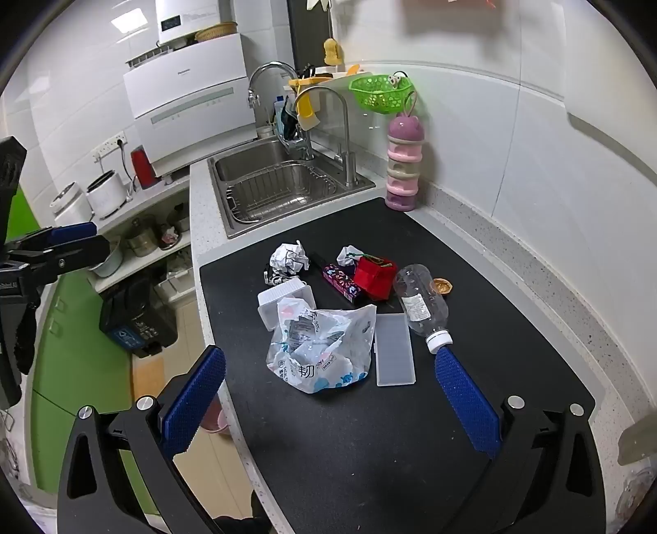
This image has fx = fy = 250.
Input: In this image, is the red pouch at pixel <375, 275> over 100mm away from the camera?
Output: yes
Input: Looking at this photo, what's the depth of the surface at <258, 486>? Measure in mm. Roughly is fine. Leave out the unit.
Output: 214
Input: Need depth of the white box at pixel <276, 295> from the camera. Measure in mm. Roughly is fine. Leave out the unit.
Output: 348
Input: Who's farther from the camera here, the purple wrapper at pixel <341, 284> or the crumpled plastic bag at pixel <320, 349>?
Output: purple wrapper
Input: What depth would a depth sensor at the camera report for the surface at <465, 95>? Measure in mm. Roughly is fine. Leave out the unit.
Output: 321
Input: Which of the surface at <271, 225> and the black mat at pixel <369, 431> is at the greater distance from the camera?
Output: surface at <271, 225>
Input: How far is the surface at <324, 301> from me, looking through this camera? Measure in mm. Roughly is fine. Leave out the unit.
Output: 394
